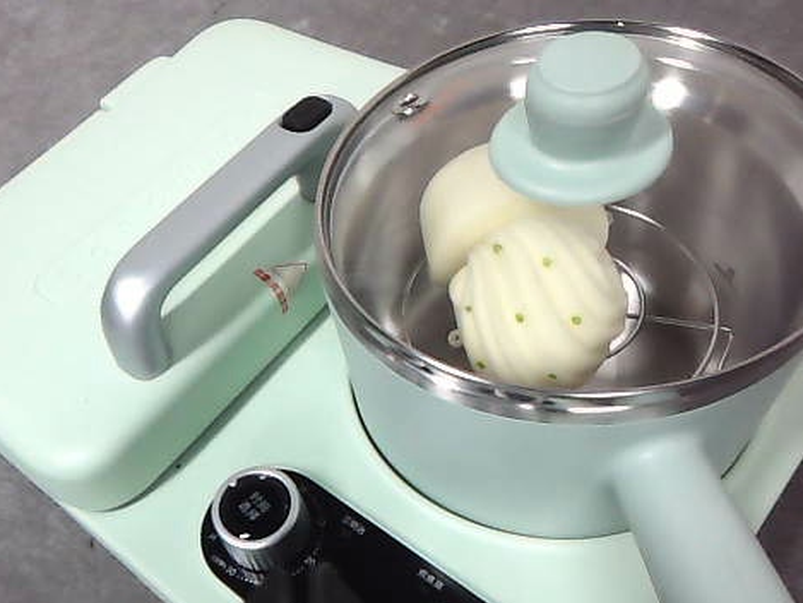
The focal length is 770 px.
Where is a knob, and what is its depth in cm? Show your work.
Location: (257, 513)
Edges: (238, 472), (285, 567)
Size in the image = √((285 − 238)² + (567 − 472)²) = 106 px
Physical size ≈ 3.8 cm
Depth = focal length × physical size ÷ size in the image = 770 × 3.8 ÷ 106 = 27.6 cm
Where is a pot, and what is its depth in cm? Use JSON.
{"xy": [721, 249], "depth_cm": 27.1}
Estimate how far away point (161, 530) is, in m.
0.300
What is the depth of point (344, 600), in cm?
10.7
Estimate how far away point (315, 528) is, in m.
0.285
